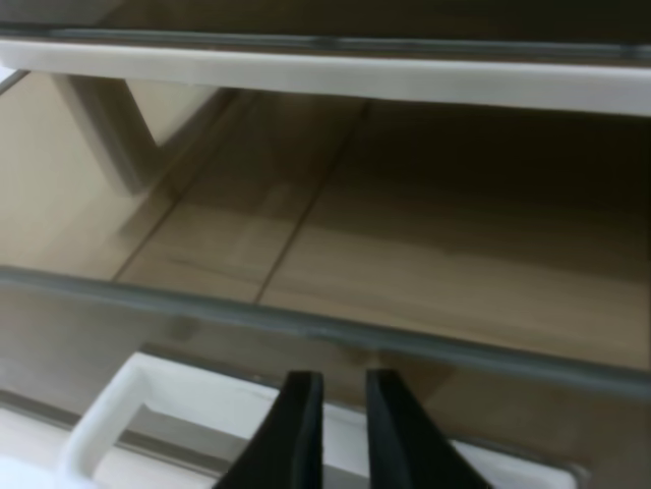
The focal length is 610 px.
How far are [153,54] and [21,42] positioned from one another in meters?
0.050

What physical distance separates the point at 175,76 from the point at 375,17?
0.065m

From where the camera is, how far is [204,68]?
182mm

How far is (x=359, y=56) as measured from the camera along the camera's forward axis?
0.526 ft

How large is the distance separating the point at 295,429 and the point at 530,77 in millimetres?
101

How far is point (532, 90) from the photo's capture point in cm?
14.8

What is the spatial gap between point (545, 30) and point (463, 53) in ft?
0.063

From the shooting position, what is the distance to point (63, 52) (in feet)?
0.648

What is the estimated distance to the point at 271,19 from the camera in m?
0.176

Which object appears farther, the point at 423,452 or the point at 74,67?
the point at 74,67

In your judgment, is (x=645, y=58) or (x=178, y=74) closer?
(x=645, y=58)

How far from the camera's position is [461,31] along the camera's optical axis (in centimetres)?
15.3

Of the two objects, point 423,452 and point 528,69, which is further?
point 528,69

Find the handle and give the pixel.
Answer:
(123, 402)

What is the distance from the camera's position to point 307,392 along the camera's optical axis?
105 mm

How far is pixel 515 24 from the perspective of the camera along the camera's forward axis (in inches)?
5.91

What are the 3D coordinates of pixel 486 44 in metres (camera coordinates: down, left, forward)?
(-0.049, -0.039, 0.149)

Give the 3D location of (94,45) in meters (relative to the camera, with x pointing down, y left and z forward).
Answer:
(-0.063, 0.071, 0.192)
